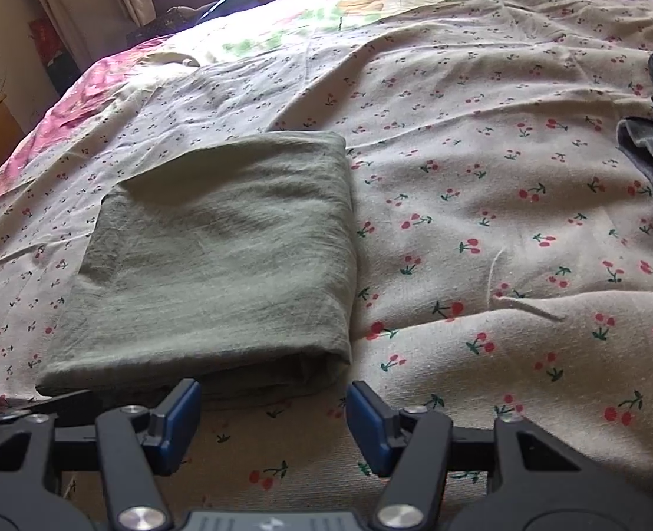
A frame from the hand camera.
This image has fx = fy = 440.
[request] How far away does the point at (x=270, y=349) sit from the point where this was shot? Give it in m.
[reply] 0.185
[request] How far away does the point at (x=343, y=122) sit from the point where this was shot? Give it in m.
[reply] 0.400
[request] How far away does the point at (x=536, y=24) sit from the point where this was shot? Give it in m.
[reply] 0.454
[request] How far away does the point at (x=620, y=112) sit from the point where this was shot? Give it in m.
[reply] 0.278
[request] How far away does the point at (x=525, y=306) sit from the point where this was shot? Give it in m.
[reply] 0.185
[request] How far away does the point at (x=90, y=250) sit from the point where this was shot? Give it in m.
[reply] 0.293
